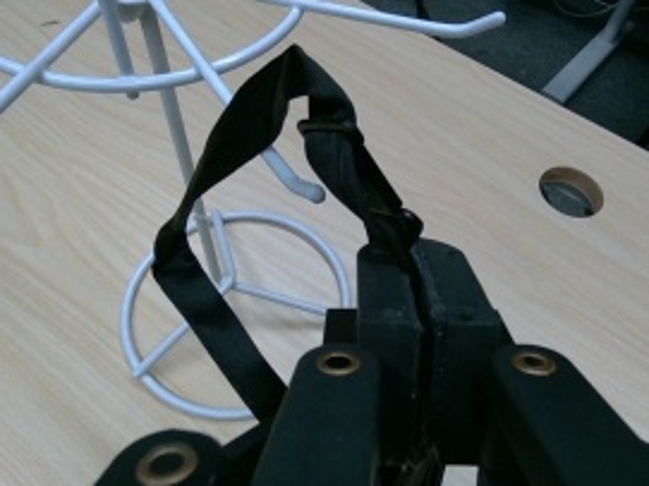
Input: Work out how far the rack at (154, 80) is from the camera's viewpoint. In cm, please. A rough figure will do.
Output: 13 cm.
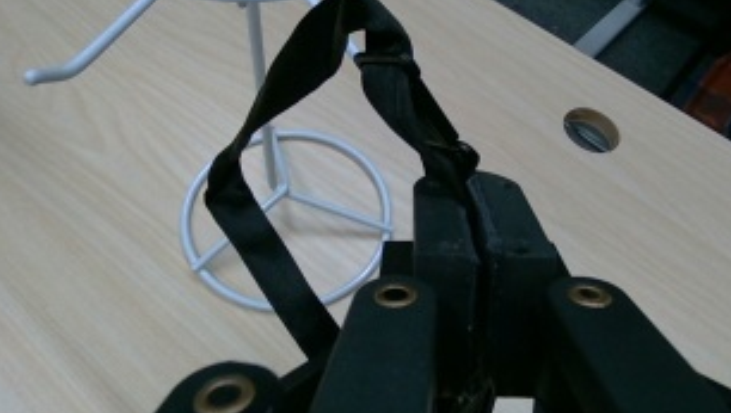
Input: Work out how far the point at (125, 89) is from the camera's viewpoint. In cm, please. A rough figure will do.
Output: 40 cm.
